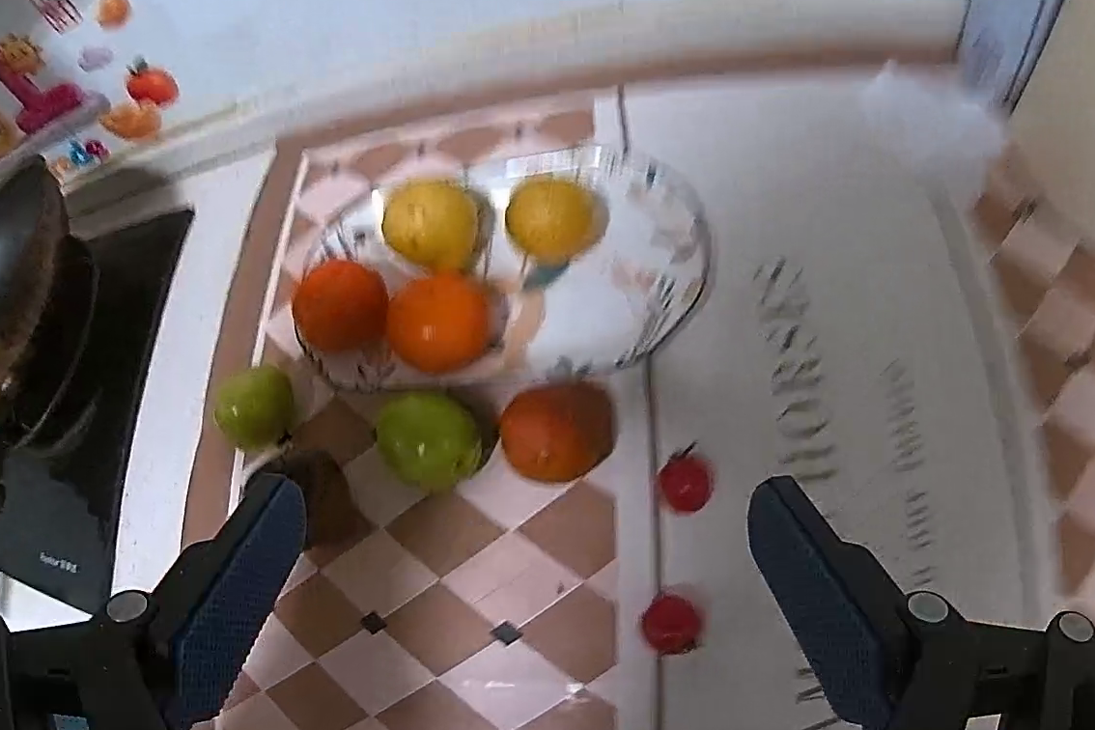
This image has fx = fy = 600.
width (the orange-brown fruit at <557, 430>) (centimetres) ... 5.0
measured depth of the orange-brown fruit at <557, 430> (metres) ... 0.289
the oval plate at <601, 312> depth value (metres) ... 0.357
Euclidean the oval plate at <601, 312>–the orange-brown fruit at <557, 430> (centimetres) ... 9.5
